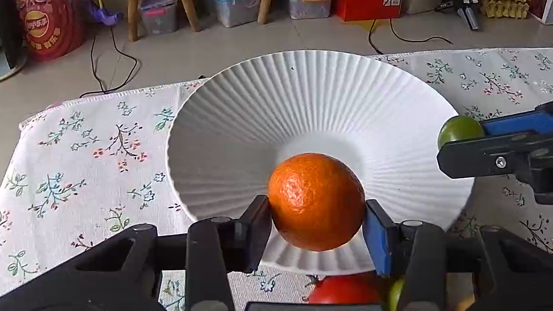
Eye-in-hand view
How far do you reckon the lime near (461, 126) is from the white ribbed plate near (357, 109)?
approx. 13 cm
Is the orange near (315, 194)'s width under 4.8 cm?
yes
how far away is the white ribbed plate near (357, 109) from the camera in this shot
approx. 29 cm
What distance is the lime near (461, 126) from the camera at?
approx. 17 cm
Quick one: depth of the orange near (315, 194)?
approx. 13 cm
